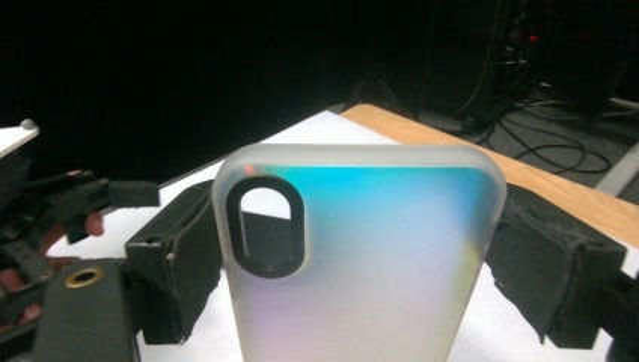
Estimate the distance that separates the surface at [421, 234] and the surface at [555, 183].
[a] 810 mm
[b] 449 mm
[b]

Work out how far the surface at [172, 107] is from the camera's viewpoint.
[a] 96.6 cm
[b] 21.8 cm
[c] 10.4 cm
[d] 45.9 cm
[a]

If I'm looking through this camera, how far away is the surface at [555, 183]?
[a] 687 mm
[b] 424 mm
[b]

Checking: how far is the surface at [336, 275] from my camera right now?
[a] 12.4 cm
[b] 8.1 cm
[b]

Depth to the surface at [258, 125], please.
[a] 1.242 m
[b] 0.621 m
[a]

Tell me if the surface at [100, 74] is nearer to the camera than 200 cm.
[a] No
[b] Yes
[b]

